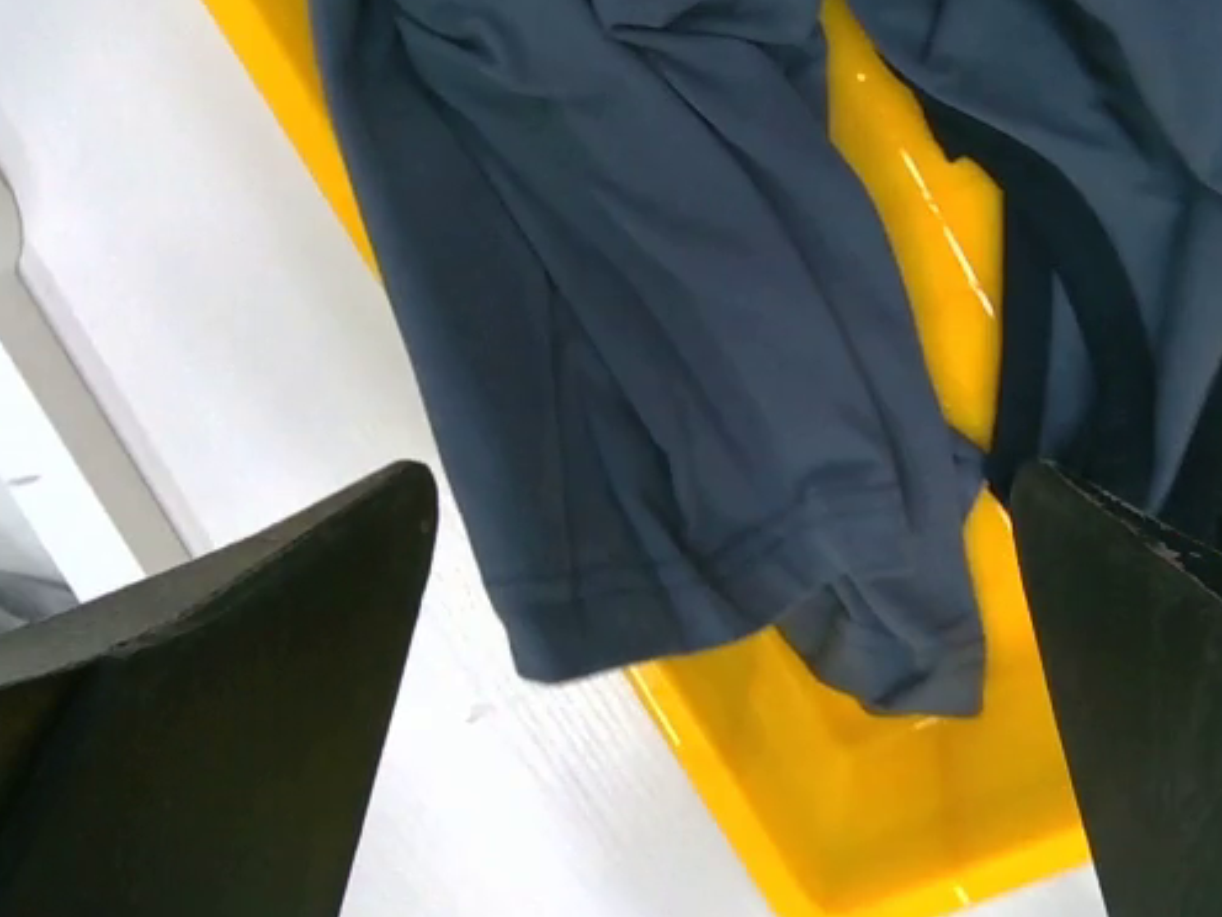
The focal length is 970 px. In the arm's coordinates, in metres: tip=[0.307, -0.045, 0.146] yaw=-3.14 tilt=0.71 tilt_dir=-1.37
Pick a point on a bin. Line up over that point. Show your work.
Bin: pixel (895, 829)
Where the gripper would land: (794, 349)
Error right in the picture ≈ 0.031 m
Error up in the picture ≈ -0.133 m
Picture right, in the arm's axes = (cos(yaw), sin(yaw)) = (cos(-3.14), sin(-3.14)) = (-1.000, -0.002)
Picture up, in the arm's axes = (-sin(yaw), cos(yaw)) = (0.002, -1.000)
Move = error right × picture right + error up × picture up = 0.031 × (-1.000, -0.002) + (-0.133) × (0.002, -1.000) = (-0.031, 0.133) m
Goal = tip + move = (0.307, -0.045) + (-0.031, 0.133) = (0.276, 0.088) m
Distance to move = √((-0.031)² + 0.133²) = 0.137 m
Lined up to begin with (within 0.02 m)? 0.137 ≥ 0.02, so no
